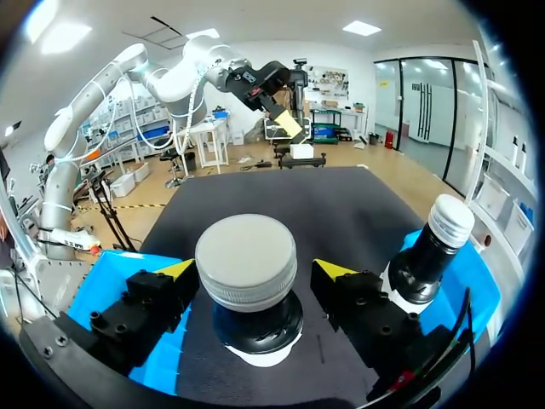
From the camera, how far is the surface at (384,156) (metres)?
2.88 meters

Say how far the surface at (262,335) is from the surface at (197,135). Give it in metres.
2.89 meters

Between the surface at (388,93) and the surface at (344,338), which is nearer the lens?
The surface at (344,338)

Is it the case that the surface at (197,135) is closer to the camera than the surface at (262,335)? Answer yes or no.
No

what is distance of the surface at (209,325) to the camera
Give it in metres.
0.19 meters

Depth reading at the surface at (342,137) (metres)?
3.74 meters

